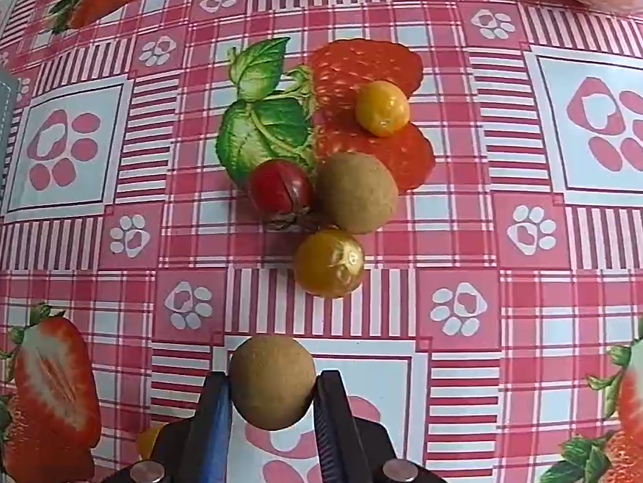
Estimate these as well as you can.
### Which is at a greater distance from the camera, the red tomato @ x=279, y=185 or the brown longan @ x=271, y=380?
the red tomato

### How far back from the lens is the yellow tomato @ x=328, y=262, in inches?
5.5 in

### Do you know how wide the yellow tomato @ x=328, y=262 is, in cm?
2.3 cm

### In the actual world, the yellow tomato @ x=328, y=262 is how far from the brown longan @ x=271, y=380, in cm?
4.4 cm

